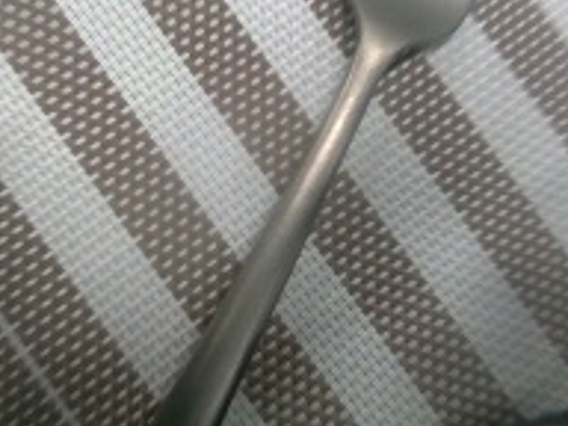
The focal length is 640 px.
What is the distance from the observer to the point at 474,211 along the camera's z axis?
10.6cm

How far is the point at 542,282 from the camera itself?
108mm

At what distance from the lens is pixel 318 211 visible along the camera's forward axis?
100mm

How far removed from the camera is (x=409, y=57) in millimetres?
106

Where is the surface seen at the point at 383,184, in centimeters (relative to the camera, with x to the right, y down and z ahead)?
(1.6, -0.5, 10.4)

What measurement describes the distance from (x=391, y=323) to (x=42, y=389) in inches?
2.12

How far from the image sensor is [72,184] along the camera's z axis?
0.313ft

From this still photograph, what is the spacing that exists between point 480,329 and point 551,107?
0.04m

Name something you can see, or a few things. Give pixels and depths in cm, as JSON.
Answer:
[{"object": "silver fork", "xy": [383, 16], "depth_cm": 10.4}]

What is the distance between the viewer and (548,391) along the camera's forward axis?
0.11 m

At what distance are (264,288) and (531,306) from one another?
0.04 metres

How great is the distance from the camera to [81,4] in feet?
0.32

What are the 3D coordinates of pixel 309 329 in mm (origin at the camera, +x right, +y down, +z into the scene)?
(4, 18, 101)

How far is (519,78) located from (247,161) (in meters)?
0.05

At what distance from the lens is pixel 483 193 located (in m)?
0.11
